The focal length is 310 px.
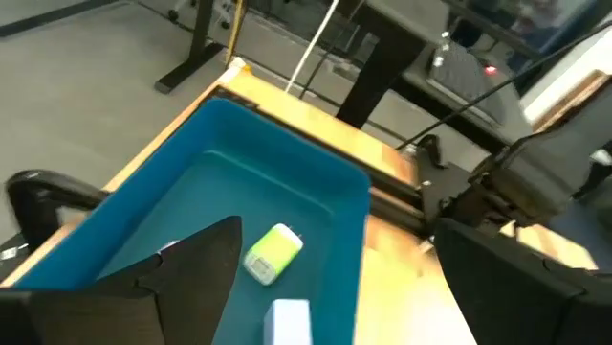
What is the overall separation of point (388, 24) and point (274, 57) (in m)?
1.977

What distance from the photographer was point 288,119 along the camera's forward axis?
45.7 cm

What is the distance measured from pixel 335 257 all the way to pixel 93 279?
0.650ft

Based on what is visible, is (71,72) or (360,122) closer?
(360,122)

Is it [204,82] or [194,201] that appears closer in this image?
[194,201]

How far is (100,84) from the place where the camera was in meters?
1.527

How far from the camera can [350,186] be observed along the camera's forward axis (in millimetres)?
343

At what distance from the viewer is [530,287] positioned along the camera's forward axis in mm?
65

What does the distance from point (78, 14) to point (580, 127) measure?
2396mm

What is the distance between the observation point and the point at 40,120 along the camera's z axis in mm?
1260

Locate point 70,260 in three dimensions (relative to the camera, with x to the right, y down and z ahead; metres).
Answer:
(-0.144, 0.051, 0.184)

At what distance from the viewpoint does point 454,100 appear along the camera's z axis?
0.636 m

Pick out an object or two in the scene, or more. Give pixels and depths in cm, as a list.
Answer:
- pale block [286,321]: 22.9 cm

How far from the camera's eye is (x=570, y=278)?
0.063 meters

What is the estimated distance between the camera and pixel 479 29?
9.522 ft

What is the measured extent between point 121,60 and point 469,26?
294.4cm

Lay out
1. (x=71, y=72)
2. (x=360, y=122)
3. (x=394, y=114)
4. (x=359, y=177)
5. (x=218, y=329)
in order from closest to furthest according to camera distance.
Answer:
(x=218, y=329), (x=359, y=177), (x=360, y=122), (x=71, y=72), (x=394, y=114)

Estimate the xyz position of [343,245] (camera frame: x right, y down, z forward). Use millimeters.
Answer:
(34, 68, 301)
